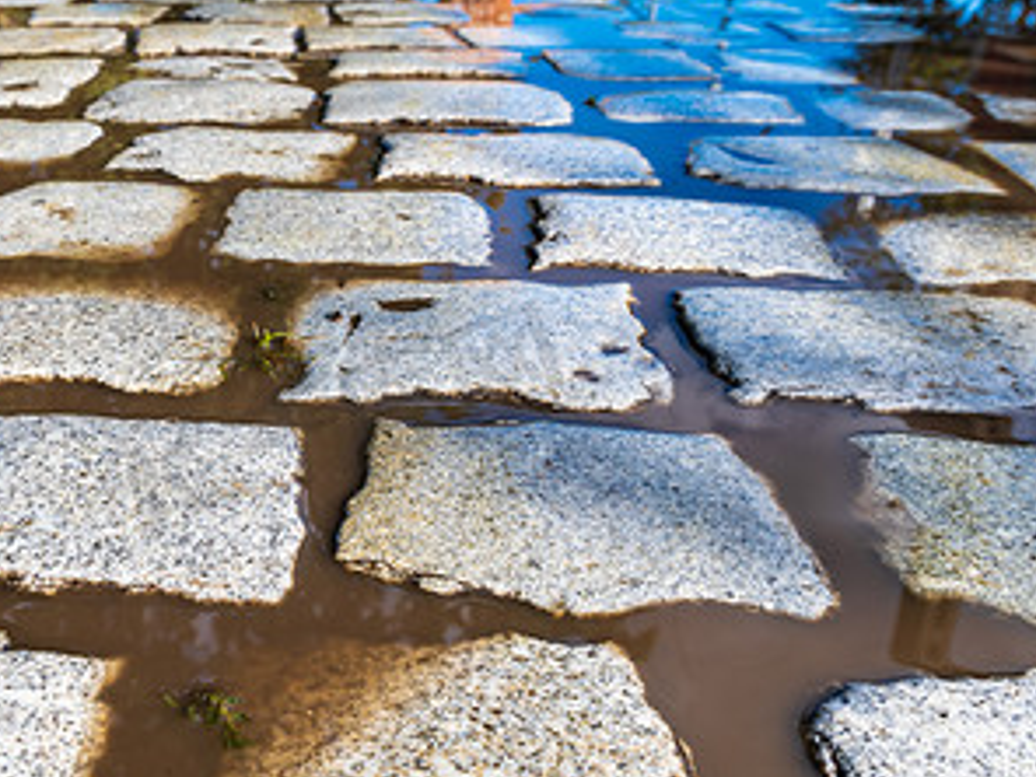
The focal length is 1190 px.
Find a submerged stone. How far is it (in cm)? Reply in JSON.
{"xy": [575, 519], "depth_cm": 44.4}
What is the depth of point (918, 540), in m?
0.440
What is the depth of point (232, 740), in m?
0.366
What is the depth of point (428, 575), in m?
0.422
